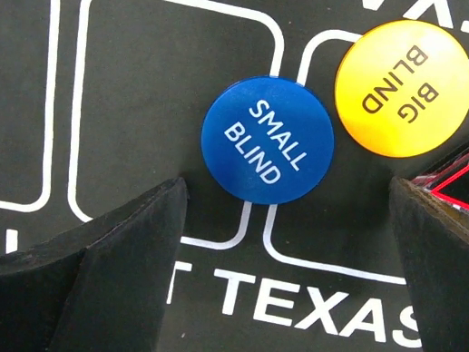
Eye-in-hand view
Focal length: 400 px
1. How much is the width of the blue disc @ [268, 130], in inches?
It's about 1.9 inches across.
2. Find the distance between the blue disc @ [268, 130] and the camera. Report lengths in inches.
5.6 inches from the camera.
